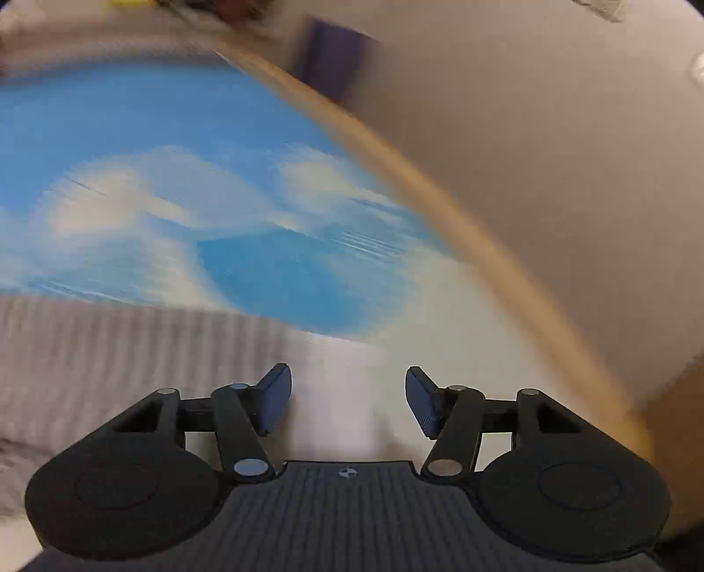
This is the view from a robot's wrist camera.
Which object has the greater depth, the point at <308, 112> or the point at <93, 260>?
point at <308, 112>

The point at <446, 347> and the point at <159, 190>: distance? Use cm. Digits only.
31.3

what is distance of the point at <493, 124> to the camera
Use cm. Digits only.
68.3

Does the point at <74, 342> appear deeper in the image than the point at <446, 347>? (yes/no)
No.

